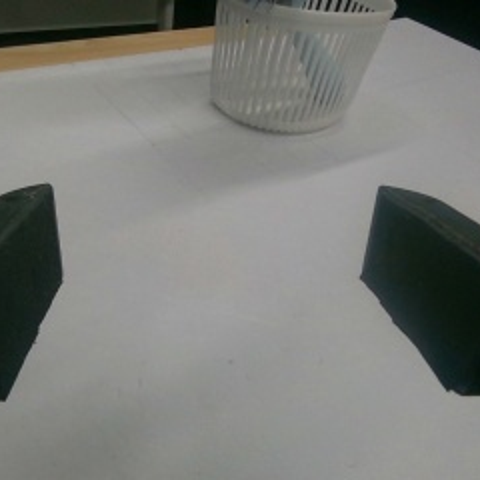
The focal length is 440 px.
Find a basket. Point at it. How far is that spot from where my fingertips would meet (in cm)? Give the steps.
Where the fingertips would meet: pixel (211, 221), depth ≈ 10.8 cm
Basket: pixel (293, 53), depth ≈ 30.3 cm
Ahead = object depth - fingertip depth = 30.3 - 10.8 = 19.5 cm
Right of the fingertips ≈ 6.5 cm
Down from the fingertips ≈ -12.7 cm
Distance = √(ahead² + right² + down²) = √(19.5² + 6.5² + (-12.7)²) = 24.2 cm
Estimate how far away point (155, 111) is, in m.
0.356
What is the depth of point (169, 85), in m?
0.394
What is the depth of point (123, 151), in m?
0.307
